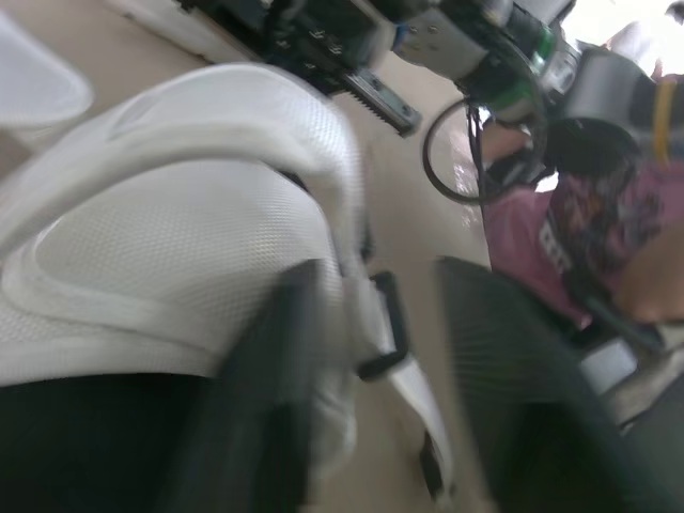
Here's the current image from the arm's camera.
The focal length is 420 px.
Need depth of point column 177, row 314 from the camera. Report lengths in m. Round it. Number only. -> 0.08
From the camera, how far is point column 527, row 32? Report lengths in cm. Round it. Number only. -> 25
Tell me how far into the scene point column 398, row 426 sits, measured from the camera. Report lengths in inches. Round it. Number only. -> 8
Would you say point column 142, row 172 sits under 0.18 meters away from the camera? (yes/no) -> Yes.
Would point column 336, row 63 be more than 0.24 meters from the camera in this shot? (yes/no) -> No.
